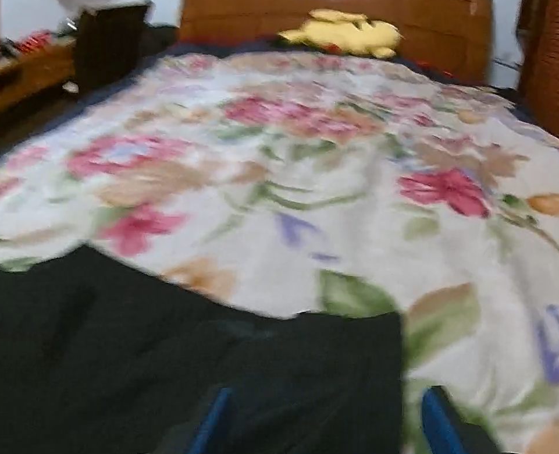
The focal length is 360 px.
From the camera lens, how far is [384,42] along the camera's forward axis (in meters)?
1.188

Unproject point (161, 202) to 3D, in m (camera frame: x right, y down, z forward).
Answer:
(-0.136, -0.032, 0.410)

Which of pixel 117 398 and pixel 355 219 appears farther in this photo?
pixel 355 219

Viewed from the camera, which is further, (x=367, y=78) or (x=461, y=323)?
(x=367, y=78)

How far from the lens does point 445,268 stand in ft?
0.970

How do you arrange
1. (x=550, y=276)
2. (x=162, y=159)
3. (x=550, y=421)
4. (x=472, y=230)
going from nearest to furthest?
1. (x=550, y=421)
2. (x=550, y=276)
3. (x=472, y=230)
4. (x=162, y=159)

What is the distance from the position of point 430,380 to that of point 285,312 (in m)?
0.116

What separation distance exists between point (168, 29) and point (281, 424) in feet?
5.932

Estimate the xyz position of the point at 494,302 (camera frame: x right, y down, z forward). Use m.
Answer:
(0.175, 0.056, 0.256)

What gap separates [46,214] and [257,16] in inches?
53.74

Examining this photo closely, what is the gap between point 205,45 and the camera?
134.6cm

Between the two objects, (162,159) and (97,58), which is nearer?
(162,159)

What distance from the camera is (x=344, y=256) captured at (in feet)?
1.036

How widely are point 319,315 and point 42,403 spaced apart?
0.200 metres

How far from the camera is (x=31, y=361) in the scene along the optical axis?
20.2 centimetres

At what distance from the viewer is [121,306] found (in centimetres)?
24.8

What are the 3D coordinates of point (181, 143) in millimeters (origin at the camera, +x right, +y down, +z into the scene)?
(-162, -141, 577)

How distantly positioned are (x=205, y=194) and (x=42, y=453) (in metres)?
0.318

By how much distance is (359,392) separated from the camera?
7.37 inches

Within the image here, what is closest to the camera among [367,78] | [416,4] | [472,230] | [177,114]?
[472,230]

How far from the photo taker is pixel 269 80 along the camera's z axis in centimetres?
99.4

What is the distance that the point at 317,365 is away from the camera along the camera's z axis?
0.664ft

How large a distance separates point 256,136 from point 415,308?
16.26 inches
